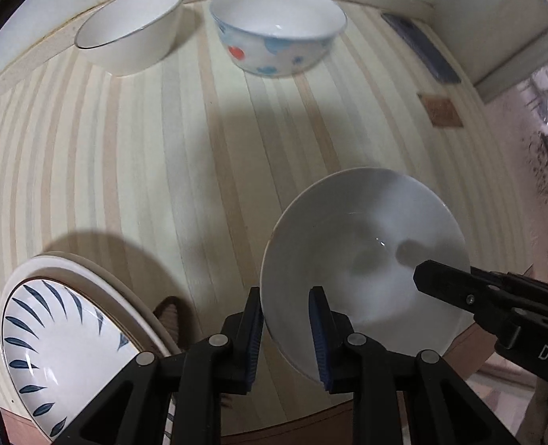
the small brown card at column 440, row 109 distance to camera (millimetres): 226
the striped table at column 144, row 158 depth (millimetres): 169
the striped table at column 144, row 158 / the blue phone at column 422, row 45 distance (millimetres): 403
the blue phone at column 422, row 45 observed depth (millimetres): 247
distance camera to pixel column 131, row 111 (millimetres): 174
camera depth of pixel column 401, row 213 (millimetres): 127
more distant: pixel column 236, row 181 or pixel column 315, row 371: pixel column 236, row 181
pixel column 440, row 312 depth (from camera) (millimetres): 108
